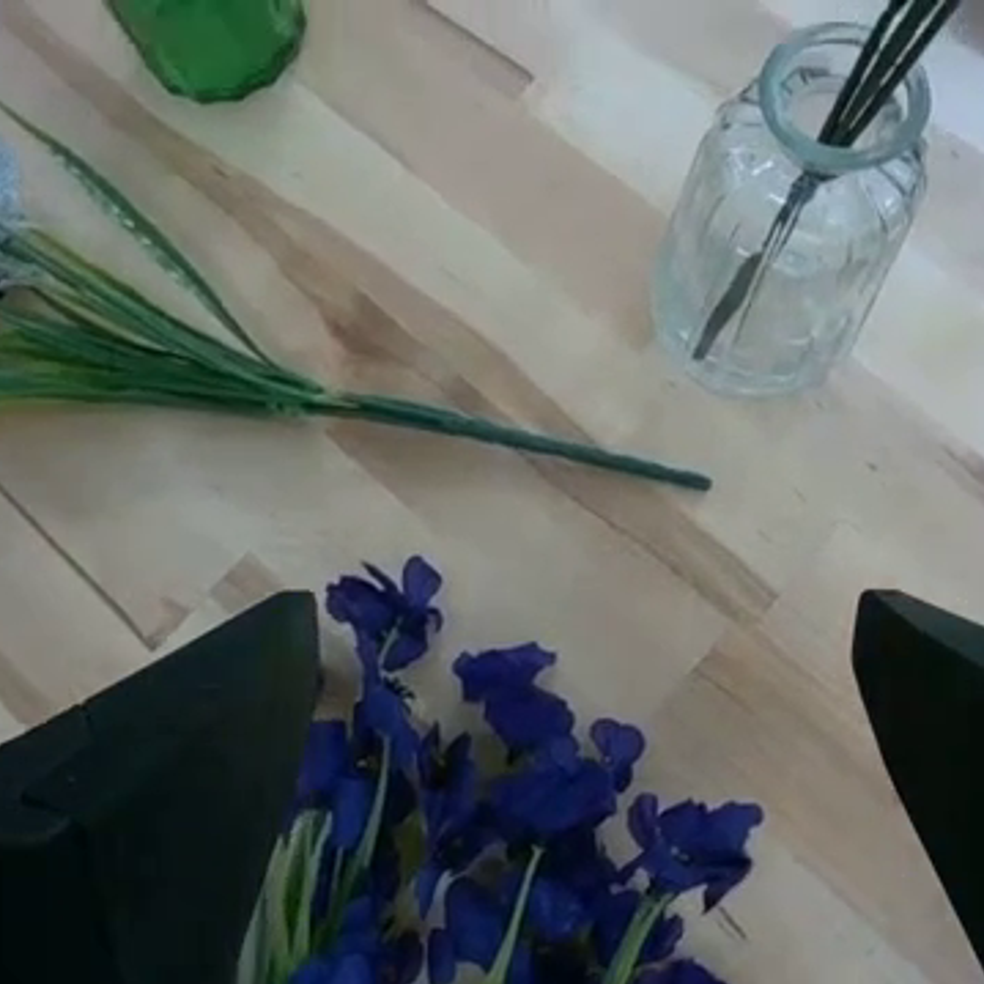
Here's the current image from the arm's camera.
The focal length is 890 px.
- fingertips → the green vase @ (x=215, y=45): 284 millimeters
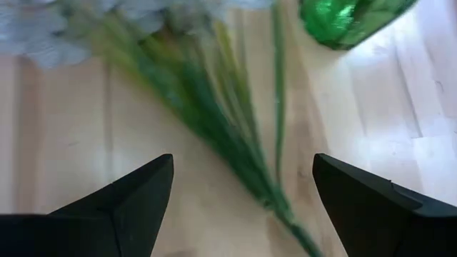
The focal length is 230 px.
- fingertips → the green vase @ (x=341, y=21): 123 millimeters
